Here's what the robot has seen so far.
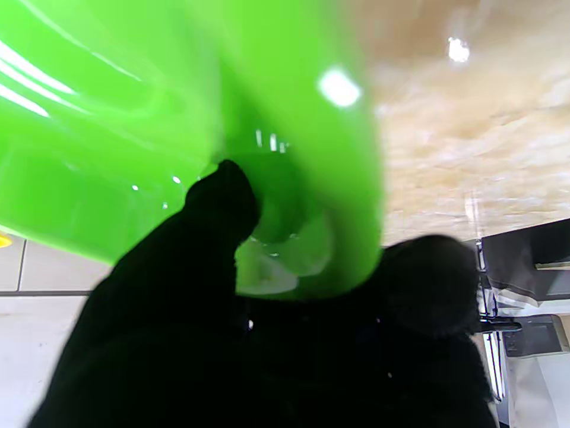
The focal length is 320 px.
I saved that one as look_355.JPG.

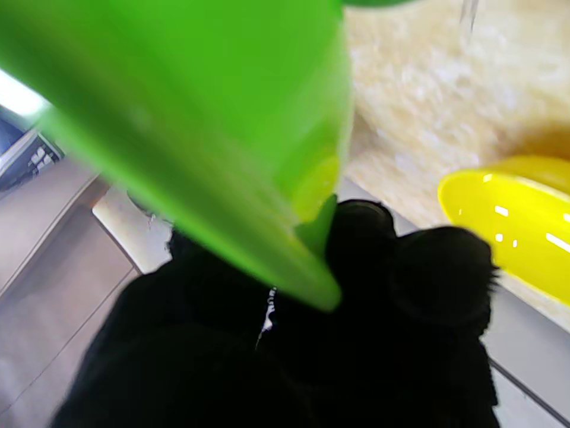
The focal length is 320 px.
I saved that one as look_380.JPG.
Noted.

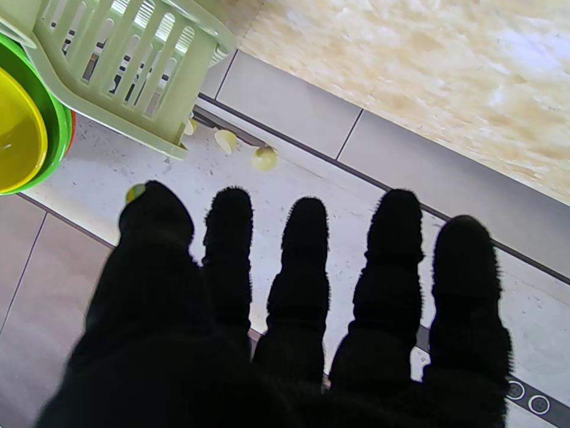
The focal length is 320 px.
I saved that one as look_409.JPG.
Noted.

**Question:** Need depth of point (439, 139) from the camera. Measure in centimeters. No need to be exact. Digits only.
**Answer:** 46

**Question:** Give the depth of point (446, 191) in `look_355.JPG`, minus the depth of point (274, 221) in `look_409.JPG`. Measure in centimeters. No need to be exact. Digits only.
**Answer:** -27

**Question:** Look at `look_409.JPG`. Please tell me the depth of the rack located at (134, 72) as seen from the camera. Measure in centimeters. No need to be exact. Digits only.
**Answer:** 32

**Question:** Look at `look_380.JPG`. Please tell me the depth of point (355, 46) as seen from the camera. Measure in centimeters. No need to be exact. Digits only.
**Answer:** 27

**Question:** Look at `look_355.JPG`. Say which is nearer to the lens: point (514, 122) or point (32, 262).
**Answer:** point (514, 122)

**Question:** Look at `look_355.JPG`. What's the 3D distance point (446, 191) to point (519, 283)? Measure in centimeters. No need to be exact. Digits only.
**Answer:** 130

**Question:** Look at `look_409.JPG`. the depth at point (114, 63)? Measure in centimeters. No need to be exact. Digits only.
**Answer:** 31

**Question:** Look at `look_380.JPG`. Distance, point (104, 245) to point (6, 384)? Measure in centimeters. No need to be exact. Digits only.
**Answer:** 38

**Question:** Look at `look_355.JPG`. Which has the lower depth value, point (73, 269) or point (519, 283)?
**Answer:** point (73, 269)

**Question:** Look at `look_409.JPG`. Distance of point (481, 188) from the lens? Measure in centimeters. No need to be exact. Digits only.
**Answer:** 50

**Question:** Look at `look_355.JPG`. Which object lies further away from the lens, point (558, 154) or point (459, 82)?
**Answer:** point (558, 154)

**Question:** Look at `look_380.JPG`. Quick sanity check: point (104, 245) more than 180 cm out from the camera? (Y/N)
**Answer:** N

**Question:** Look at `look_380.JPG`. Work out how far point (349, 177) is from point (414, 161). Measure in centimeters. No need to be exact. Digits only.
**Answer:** 25

